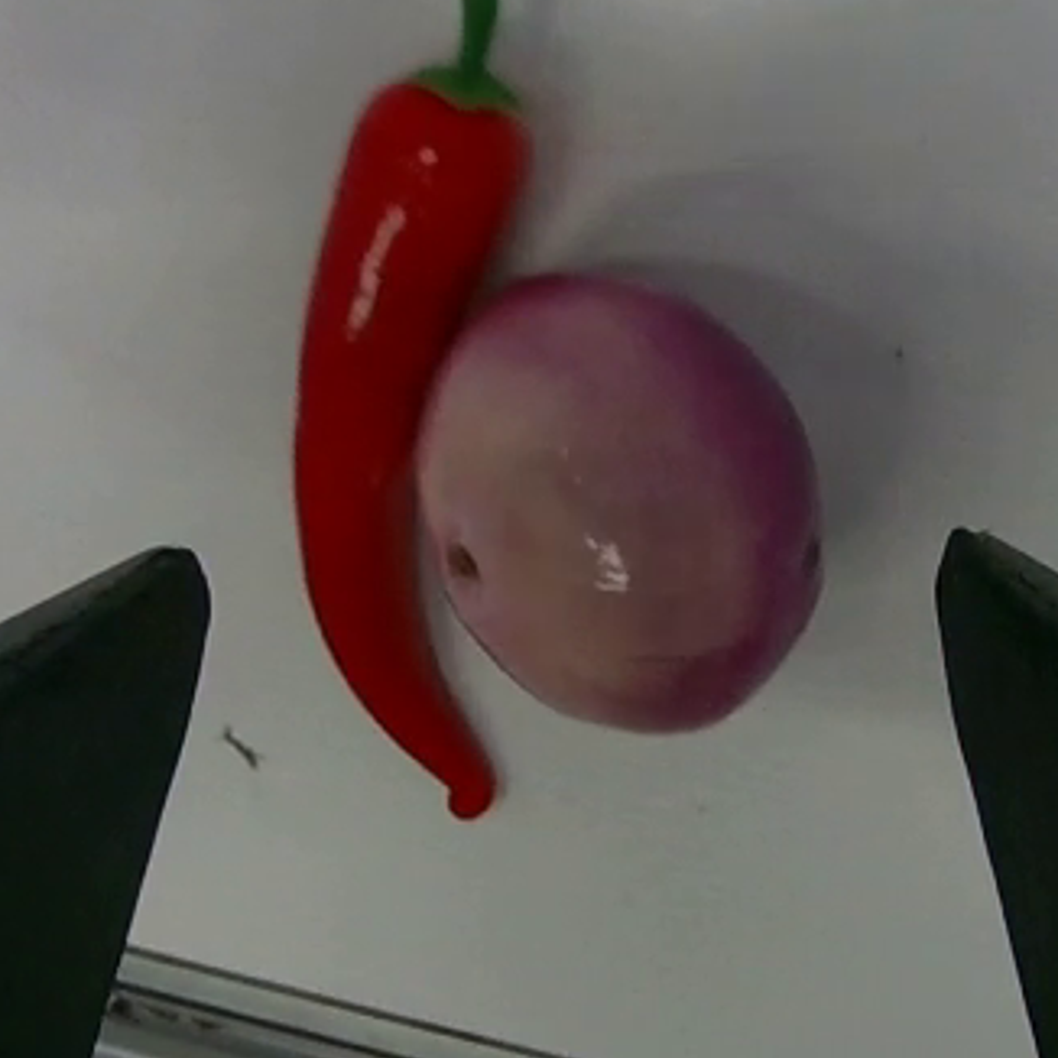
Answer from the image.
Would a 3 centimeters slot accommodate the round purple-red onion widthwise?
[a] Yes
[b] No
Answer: [b] No
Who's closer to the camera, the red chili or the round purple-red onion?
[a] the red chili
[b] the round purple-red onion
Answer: [b] the round purple-red onion
